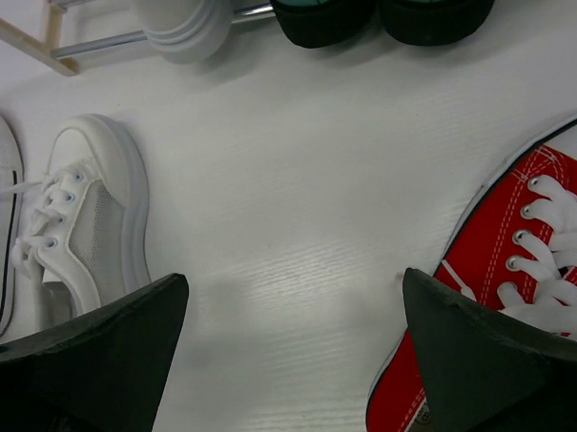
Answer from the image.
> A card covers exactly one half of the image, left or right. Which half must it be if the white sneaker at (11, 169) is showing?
right
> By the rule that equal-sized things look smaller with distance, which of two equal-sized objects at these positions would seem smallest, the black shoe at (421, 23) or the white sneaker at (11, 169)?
the white sneaker
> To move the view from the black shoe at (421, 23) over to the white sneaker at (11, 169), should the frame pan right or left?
left
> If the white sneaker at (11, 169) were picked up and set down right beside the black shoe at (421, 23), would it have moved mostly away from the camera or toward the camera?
toward the camera
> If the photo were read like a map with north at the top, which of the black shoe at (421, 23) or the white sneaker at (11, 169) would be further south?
the white sneaker
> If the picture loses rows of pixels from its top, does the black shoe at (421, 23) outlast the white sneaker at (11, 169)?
no
